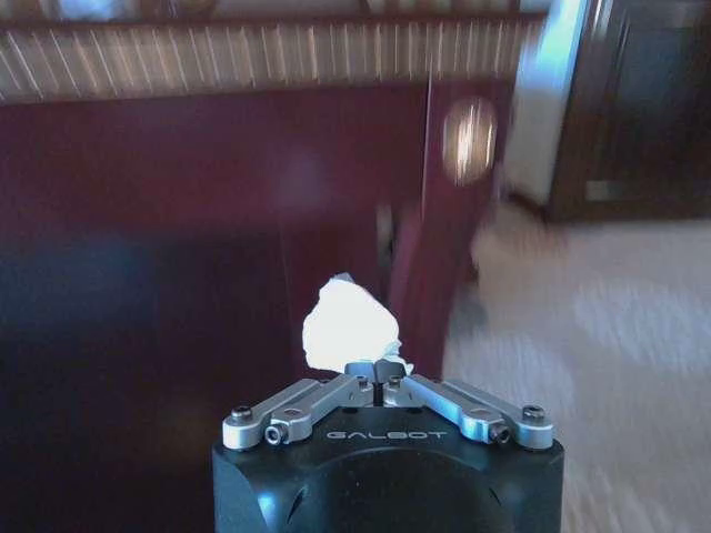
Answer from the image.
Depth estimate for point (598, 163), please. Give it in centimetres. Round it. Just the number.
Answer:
168
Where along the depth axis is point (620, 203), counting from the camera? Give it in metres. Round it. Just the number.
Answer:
1.75
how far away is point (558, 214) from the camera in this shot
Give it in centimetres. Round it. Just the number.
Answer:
177
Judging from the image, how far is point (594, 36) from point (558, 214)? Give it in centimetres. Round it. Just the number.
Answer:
65
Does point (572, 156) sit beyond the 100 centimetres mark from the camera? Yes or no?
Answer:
Yes
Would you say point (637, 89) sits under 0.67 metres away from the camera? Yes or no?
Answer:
No
